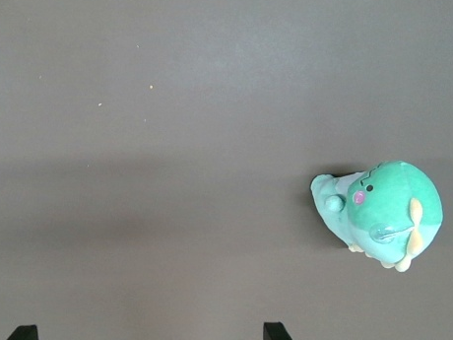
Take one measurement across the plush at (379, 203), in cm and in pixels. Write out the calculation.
Actual size ~ 12.9 cm
Edge pixels: (350, 174), (424, 248)
Apparent size = sqrt((424 - 350)**2 + (248 - 174)**2) = 105 px
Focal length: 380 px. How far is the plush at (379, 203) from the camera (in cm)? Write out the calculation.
Distance from the camera = focal length * actual size / apparent size = 380 * 12.9 / 105 = 46.7 cm
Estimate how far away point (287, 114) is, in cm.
57.8
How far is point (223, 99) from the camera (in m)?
0.58
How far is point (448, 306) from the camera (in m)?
0.64
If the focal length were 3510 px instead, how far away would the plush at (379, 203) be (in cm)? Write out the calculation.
Distance from the camera = focal length * actual size / apparent size = 3510 * 12.9 / 105 = 431.2 cm
